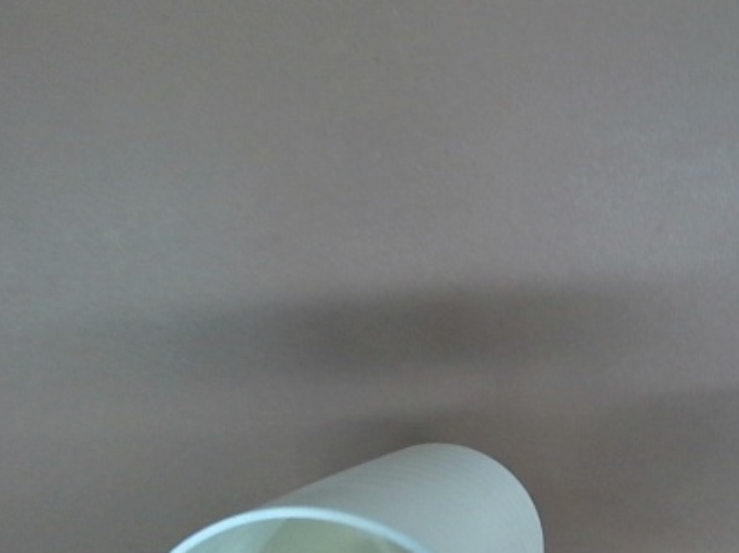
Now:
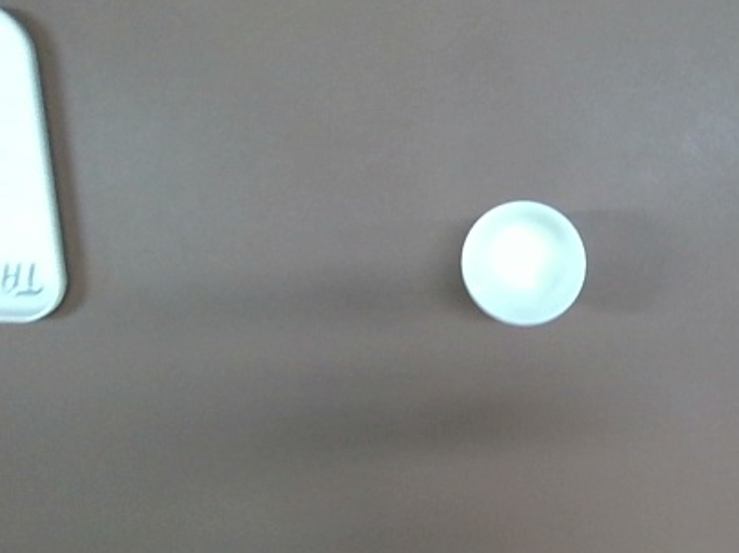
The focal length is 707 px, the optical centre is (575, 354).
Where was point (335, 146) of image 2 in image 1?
[141, 283]
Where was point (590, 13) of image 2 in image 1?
[591, 29]
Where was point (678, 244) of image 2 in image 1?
out of view
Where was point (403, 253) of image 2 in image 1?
[267, 467]
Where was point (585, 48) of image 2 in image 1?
[583, 92]
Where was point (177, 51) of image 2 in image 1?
out of view
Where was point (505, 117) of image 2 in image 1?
[440, 221]
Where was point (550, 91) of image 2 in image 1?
[522, 173]
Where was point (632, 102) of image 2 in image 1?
[674, 187]
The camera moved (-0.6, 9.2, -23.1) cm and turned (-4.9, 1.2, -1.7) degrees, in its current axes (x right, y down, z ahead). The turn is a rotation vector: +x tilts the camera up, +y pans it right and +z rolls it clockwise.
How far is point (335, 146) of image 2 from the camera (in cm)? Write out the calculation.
In image 1: (141, 283)
Lens distortion: small
Corrected for the turn = (141, 283) rotated by (4.9, -1.2, 1.7) degrees = (118, 206)
Shift in x = 118 - 335 = -217 px
Pixels from centre = 118 - 575 = -457 px
Depth = (focal length * move right - pixels from centre * move ahead) / shift = (707 * (-0.6) - (-457) * (-23.1)) / (-217) = (-424.2 - 10556.7) / (-217) = -10980.9 / (-217) = 50.6 cm
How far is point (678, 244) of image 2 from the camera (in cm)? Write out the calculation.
In image 1: out of view, so can't triangulate
Estimated depth ~ 51.1 cm
